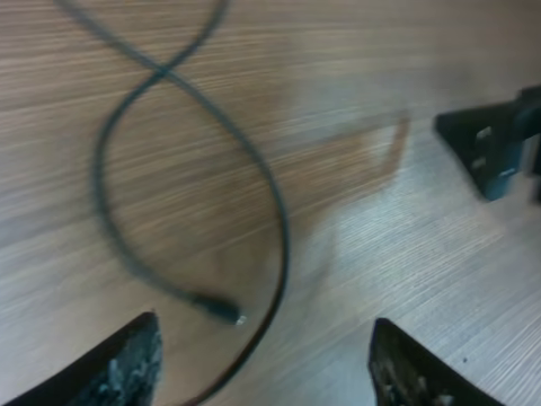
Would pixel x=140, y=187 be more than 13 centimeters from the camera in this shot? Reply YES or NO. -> YES
